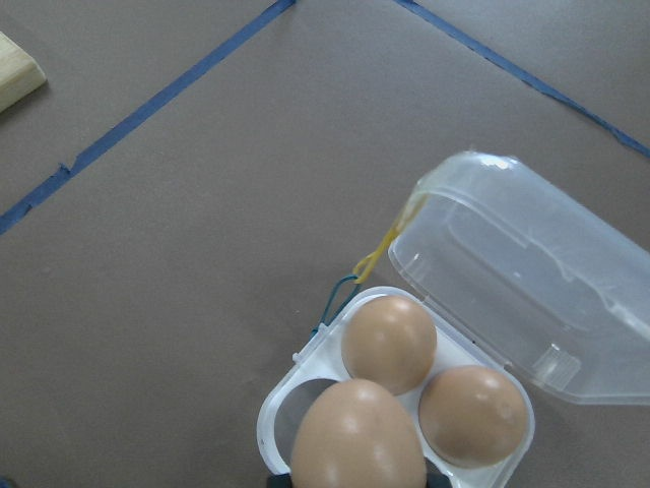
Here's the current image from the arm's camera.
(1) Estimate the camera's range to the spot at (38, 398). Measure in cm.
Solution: 23.5 cm
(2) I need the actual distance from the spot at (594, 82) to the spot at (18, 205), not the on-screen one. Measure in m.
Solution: 0.405 m
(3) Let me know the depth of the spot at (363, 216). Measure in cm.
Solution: 29.3 cm
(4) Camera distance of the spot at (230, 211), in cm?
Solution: 28.5 cm
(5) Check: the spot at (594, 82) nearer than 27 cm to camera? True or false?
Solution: False
